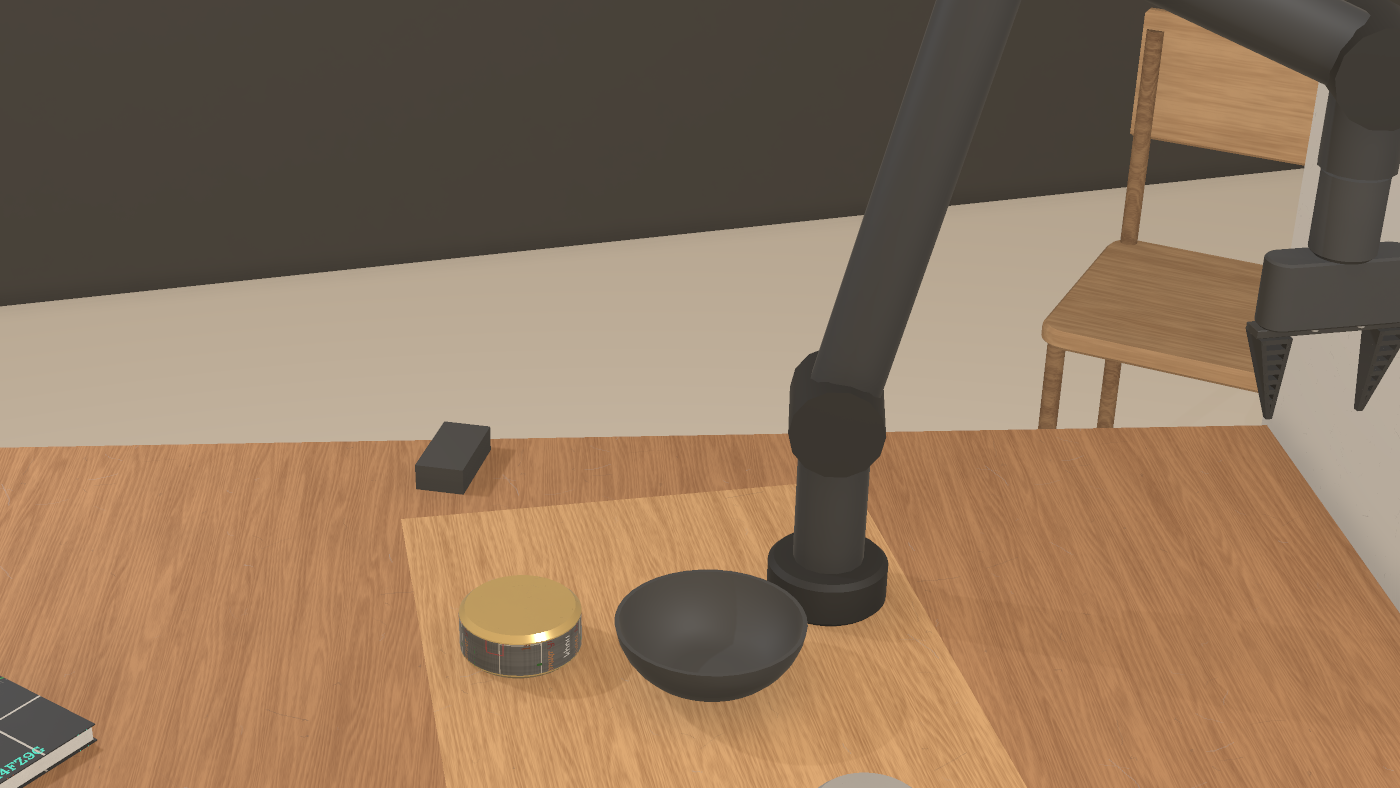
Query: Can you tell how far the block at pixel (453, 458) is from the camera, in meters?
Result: 1.61 m
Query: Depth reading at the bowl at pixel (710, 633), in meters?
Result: 1.42 m
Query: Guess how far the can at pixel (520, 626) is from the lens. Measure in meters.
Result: 1.37 m
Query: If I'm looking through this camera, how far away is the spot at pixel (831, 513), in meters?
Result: 1.42 m
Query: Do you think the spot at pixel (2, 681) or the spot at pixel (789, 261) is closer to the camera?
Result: the spot at pixel (2, 681)
